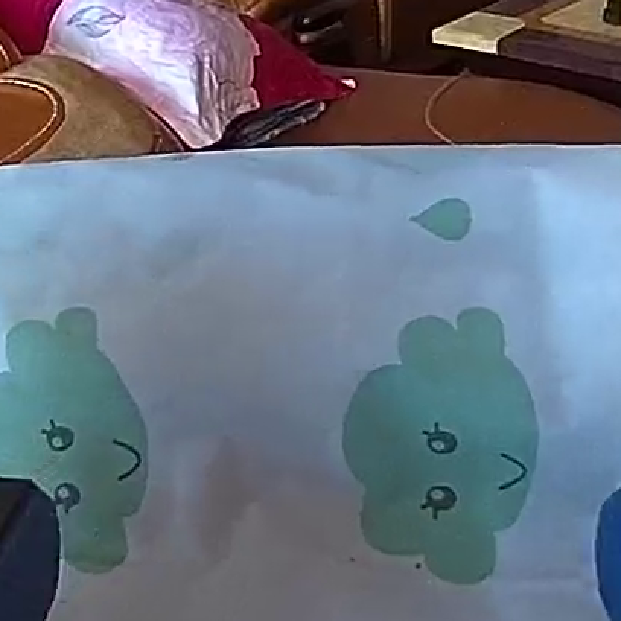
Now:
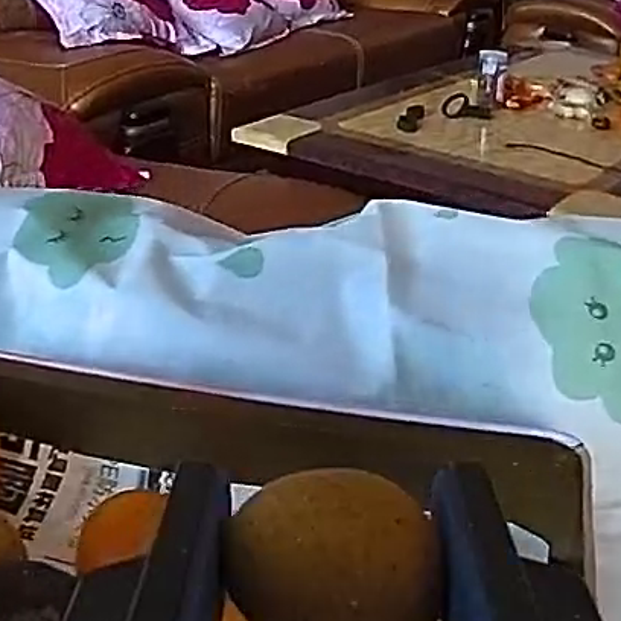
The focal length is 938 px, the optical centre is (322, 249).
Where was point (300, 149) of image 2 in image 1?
[513, 48]
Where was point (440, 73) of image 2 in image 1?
out of view
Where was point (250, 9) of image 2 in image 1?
out of view
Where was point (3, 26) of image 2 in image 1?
out of view
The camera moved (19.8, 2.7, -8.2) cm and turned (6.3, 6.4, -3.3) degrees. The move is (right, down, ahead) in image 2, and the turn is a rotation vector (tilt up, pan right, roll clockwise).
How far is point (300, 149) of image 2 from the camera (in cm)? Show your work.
Same point in image 1: (513, 48)
Lens distortion: too large to triangulate
Depth ≈ 167.5 cm
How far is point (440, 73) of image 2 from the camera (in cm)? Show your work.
Same point in image 1: out of view, so can't triangulate
Depth ≈ 218.3 cm
